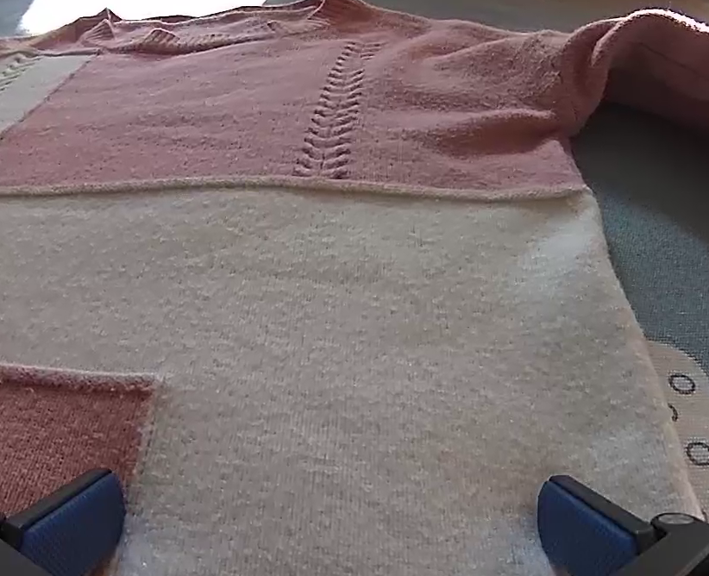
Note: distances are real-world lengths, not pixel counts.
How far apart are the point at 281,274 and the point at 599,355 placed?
0.337 ft

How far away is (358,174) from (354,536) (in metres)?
0.16

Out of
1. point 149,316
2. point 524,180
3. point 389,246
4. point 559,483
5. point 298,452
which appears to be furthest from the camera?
point 524,180

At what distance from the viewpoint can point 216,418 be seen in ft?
0.53

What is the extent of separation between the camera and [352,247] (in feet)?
0.72

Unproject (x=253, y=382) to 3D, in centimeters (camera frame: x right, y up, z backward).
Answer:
(-2.7, -2.5, -17.1)

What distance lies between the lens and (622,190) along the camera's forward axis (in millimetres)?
265

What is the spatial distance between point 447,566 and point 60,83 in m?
0.36

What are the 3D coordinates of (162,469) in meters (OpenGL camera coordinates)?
(-0.047, -0.044, -0.148)

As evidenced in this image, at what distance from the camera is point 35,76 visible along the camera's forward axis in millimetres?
374

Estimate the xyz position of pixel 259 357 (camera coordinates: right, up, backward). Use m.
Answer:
(-0.027, -0.019, -0.178)

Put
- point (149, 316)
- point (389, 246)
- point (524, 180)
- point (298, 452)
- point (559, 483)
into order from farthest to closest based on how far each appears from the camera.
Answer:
point (524, 180) > point (389, 246) > point (149, 316) > point (298, 452) > point (559, 483)

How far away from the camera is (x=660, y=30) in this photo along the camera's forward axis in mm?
267

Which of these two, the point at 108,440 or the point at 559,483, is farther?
the point at 108,440

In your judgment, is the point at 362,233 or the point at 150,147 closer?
the point at 362,233

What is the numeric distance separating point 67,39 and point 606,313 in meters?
0.44

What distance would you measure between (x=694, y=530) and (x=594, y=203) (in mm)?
175

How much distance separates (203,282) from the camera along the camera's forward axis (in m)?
0.20

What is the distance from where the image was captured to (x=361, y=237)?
8.78 inches

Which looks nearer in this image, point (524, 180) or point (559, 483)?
point (559, 483)

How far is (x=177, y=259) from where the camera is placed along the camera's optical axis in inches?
8.35

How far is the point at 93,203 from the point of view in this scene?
0.24 metres

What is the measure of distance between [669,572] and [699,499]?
9.6 centimetres
